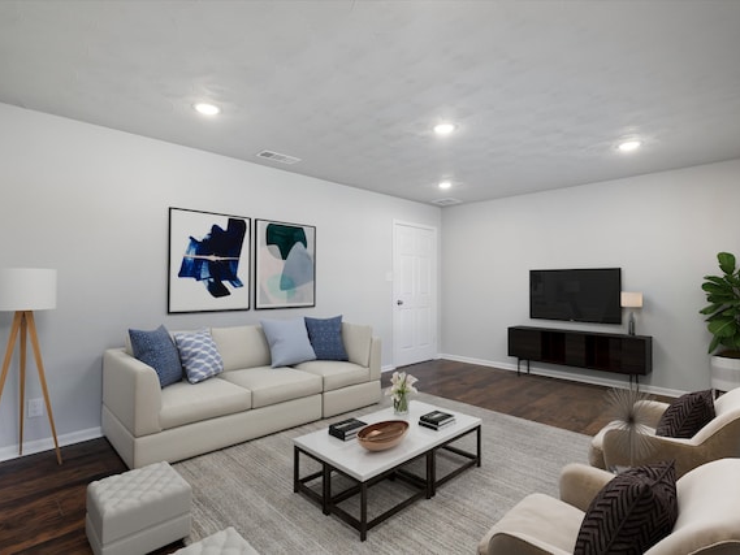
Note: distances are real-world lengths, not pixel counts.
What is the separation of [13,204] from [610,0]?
3971 millimetres

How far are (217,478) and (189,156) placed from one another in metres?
2.87

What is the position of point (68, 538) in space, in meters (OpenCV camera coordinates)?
(-1.52, 1.32, 2.04)

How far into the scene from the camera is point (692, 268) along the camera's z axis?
4.48 meters

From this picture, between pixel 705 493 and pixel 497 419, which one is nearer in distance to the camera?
pixel 705 493

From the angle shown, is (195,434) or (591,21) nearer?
(591,21)

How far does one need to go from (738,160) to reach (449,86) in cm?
362

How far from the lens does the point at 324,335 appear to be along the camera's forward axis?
4.24 m

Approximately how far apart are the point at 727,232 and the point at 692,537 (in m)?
4.66

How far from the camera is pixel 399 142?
147 inches

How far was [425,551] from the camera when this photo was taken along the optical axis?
196 cm

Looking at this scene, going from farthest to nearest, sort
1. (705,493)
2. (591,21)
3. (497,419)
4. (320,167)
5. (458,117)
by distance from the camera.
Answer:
1. (320,167)
2. (497,419)
3. (458,117)
4. (591,21)
5. (705,493)

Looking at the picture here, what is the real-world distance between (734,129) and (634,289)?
2.03 metres

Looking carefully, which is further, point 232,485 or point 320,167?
point 320,167

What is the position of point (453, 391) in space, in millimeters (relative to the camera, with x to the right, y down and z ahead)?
(970, 1332, 4712)

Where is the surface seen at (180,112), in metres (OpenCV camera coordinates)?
(-1.44, -1.26, 3.08)

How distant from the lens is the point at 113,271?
3429 mm

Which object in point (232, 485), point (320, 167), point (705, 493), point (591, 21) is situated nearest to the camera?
point (705, 493)

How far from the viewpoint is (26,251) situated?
3036 millimetres

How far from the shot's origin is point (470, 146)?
12.5 feet

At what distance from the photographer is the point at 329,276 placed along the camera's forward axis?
16.8ft

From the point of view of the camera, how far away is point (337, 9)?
1942 mm

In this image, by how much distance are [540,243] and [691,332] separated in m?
1.99
